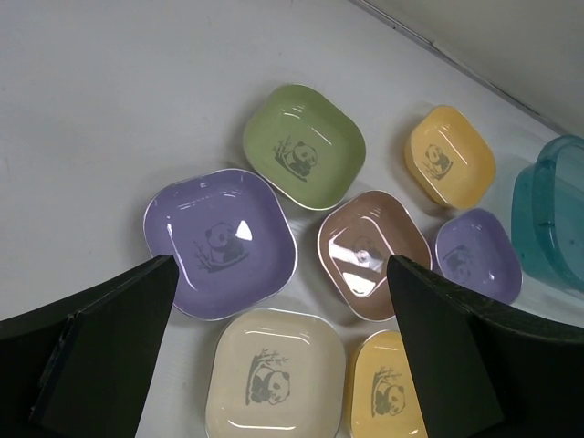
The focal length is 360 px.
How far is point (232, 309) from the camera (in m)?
0.367
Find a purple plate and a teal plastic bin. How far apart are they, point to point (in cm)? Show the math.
Purple plate: at (220, 221), depth ≈ 39.7 cm
Teal plastic bin: at (548, 193), depth ≈ 50.3 cm
Gap in the image plane ≈ 44.6 cm
Depth gap = 50.3 − 39.7 = 10.6 cm
Total distance = √(gap in the image plane² + depth gap²) = √(44.6² + 10.6²) = 45.8 cm
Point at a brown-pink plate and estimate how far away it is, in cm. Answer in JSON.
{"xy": [371, 228], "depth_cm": 47.2}
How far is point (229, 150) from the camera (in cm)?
42.2
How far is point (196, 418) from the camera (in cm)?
34.7
